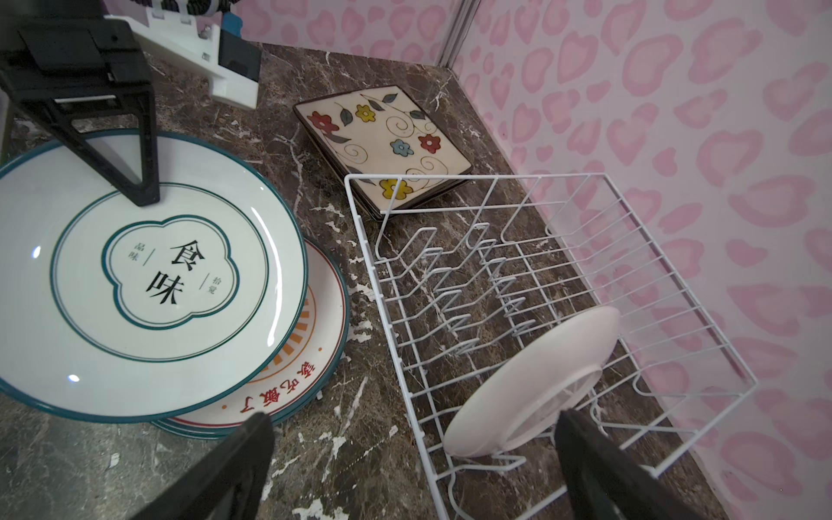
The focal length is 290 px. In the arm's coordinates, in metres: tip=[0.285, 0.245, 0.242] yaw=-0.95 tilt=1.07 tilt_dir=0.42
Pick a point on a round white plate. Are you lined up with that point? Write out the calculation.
Round white plate: at (550, 374)
Spot straight below the gripper: (333, 450)
Error right in the image ≈ 0.135 m
Error up in the image ≈ 0.043 m
Image right, in the arm's axes = (cos(yaw), sin(yaw)) = (cos(-0.95), sin(-0.95)) = (0.582, -0.813)
Image up, in the arm's axes = (-sin(yaw), cos(yaw)) = (0.813, 0.582)
Move = error right × image right + error up × image up = 0.135 × (0.582, -0.813) + 0.043 × (0.813, 0.582) = (0.114, -0.085) m
Target = tip + move = (0.285, 0.245) + (0.114, -0.085) = (0.399, 0.160) m
Distance to move = √(0.114² + (-0.085)²) = 0.142 m
Lined up (within 0.02 m)? 0.142 ≥ 0.02, so no
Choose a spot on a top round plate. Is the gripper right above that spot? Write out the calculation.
Top round plate: at (151, 304)
Spot straight below the gripper: (333, 450)
Error right in the image ≈ -0.158 m
Error up in the image ≈ 0.085 m
Image right, in the arm's axes = (cos(yaw), sin(yaw)) = (cos(-0.95), sin(-0.95)) = (0.582, -0.813)
Image up, in the arm's axes = (-sin(yaw), cos(yaw)) = (0.813, 0.582)
Move = error right × image right + error up × image up = -0.158 × (0.582, -0.813) + 0.085 × (0.813, 0.582) = (-0.023, 0.178) m
Target = tip + move = (0.285, 0.245) + (-0.023, 0.178) = (0.262, 0.423) m
Distance to move = √((-0.023)² + 0.178²) = 0.179 m
Lined up (within 0.02 m)? 0.179 ≥ 0.02, so no
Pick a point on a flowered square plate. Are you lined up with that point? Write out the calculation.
Flowered square plate: at (374, 132)
Spot straight below the gripper: (333, 450)
Error right in the image ≈ -0.002 m
Error up in the image ≈ 0.401 m
Image right, in the arm's axes = (cos(yaw), sin(yaw)) = (cos(-0.95), sin(-0.95)) = (0.582, -0.813)
Image up, in the arm's axes = (-sin(yaw), cos(yaw)) = (0.813, 0.582)
Move = error right × image right + error up × image up = -0.002 × (0.582, -0.813) + 0.401 × (0.813, 0.582) = (0.325, 0.235) m
Target = tip + move = (0.285, 0.245) + (0.325, 0.235) = (0.610, 0.480) m
Distance to move = √(0.325² + 0.235²) = 0.401 m
Lined up (within 0.02 m)? 0.401 ≥ 0.02, so no
